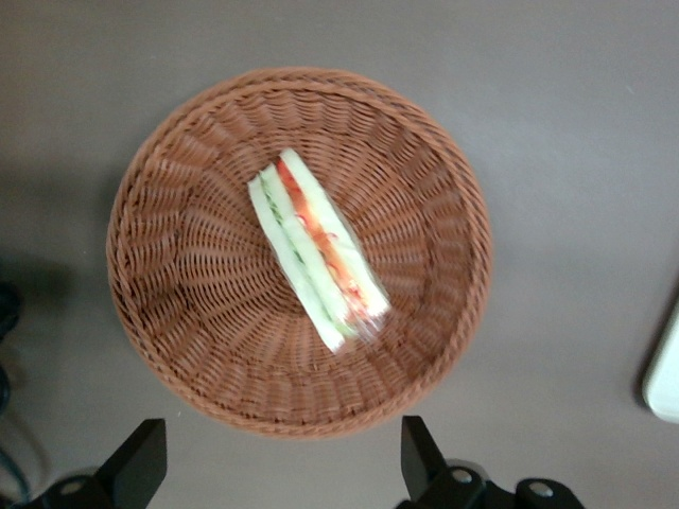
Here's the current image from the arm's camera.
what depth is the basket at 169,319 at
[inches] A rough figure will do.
13 in.

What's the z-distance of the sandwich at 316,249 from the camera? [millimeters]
272 mm.

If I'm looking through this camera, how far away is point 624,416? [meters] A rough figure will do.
0.43 m.

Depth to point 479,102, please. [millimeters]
349 mm.

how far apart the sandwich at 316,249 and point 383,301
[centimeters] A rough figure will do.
6 cm.

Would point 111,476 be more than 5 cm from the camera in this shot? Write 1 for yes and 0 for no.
1

